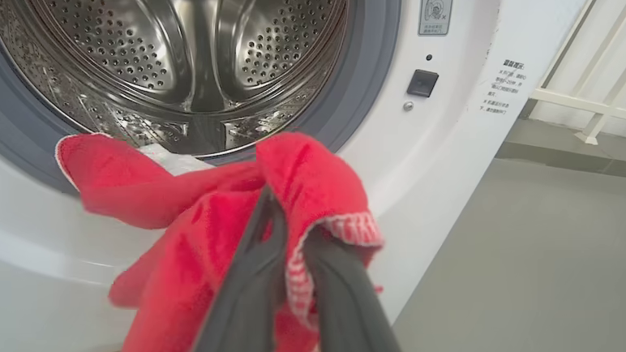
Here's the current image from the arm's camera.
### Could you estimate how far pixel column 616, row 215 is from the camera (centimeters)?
133.6

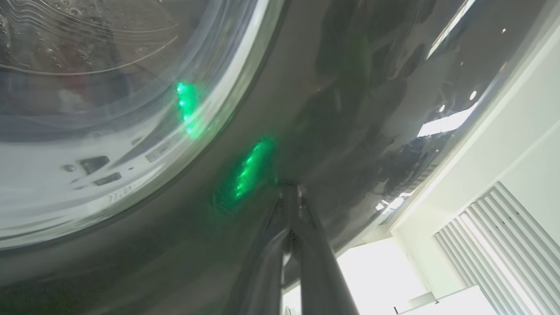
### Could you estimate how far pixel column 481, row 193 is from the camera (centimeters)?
197.2

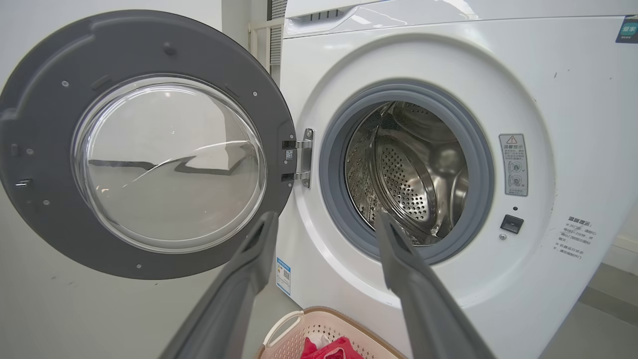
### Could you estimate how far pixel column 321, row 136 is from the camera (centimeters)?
55.0

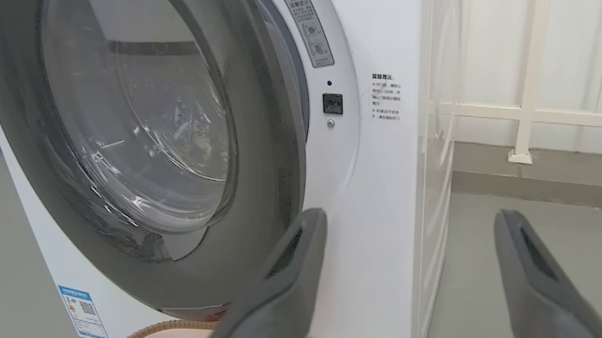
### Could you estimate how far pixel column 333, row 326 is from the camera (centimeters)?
58.2

